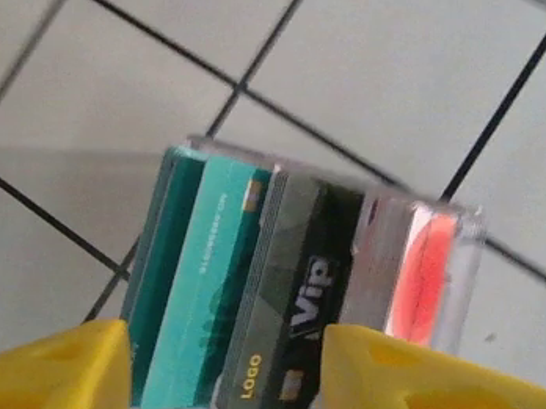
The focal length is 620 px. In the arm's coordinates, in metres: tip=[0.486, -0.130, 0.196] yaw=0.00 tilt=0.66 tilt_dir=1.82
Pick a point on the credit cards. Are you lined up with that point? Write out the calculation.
Credit cards: pixel (234, 298)
Spot straight below the gripper: (291, 290)
Offset right in the image ≈ -0.020 m
Offset up in the image ≈ -0.003 m
Image right, in the arm's axes = (cos(yaw), sin(yaw)) = (cos(0.00), sin(0.00)) = (1.000, 0.000)
Image up, in the arm's axes = (-sin(yaw), cos(yaw)) = (0.000, 1.000)
Move = offset right × image right + offset up × image up = -0.020 × (1.000, 0.000) + (-0.003) × (0.000, 1.000) = (-0.020, -0.003) m
Goal = tip + move = (0.486, -0.130) + (-0.020, -0.003) = (0.466, -0.133) m
Distance to move = √((-0.020)² + (-0.003)²) = 0.02022 m
Lined up (within 0.02 m)? 0.02022 ≥ 0.02, so no
